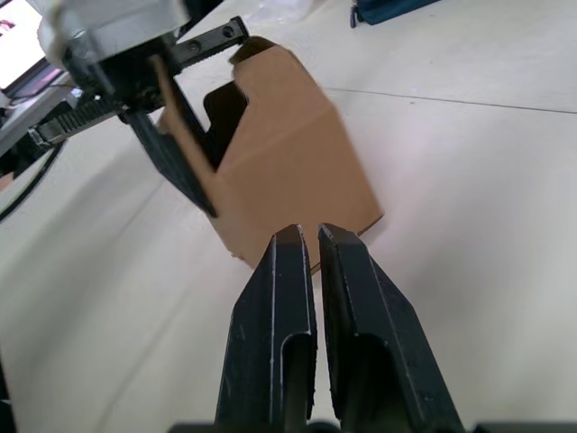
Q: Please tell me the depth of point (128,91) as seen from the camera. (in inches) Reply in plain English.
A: Along the camera's viewing axis, point (128,91) is 6.8 in out.
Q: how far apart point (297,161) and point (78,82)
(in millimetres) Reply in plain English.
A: The vector from point (297,161) to point (78,82) has a length of 114 mm.
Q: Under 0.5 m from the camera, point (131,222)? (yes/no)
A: yes
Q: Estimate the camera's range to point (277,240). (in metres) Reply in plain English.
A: From the lens, point (277,240) is about 0.081 m away.
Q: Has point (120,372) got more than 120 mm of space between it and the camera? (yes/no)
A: yes
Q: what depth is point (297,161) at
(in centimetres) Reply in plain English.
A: Looking through the camera, point (297,161) is about 16.3 cm away.
